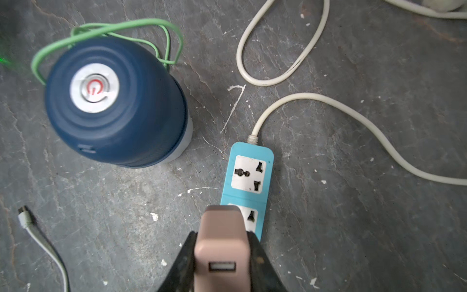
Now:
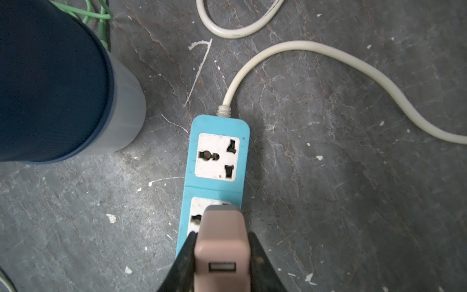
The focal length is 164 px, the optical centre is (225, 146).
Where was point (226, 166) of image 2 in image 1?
[255, 182]
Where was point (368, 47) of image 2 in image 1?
[362, 101]
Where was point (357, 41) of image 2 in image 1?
[353, 97]
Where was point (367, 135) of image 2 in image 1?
[360, 167]
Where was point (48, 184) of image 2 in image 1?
[106, 184]
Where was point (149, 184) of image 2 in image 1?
[188, 191]
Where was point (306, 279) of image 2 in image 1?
[311, 283]
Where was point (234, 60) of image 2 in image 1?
[261, 102]
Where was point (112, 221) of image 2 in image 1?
[155, 219]
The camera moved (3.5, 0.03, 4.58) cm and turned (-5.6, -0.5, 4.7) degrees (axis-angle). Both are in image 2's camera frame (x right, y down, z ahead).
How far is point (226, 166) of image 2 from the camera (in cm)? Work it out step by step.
In image 1: (255, 182)
Lens distortion: small
With the camera's turn undone = (255, 182) rotated by (5.6, 0.5, -4.7) degrees = (258, 163)
Parallax in x = 258 - 226 = 32 px
Pixels from centre = 258 - 225 = 33 px
Depth = (focal length * move right - pixels from centre * move ahead) / parallax = (164 * 3.5 - 33 * 4.58) / 32 = (574 - 151.14) / 32 = 422.86 / 32 = 13.2 cm
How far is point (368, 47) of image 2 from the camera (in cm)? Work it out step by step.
In image 1: (362, 101)
Lens distortion: small, but non-square pixels can throw off triangulation
Estimated depth ~ 16.1 cm
